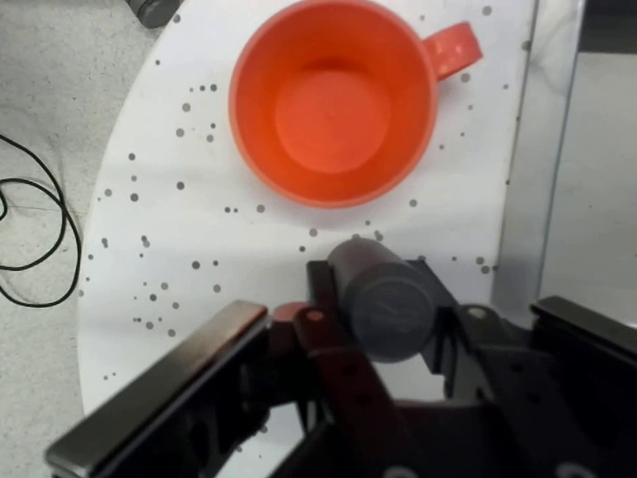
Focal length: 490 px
farther from viewpoint the small dark grey cylinder @ (390, 322) vs point (393, 106): Point (393, 106).
point (624, 62) farther than the orange-red cup @ (330, 119) by: 5.3 cm.
the orange-red cup @ (330, 119)–point (273, 30) distance: 4.5 cm.
less depth (point (407, 279) vs the metal sink @ (536, 172)): Point (407, 279).
distance from the small dark grey cylinder @ (390, 322) to point (624, 62): 18.1 cm.
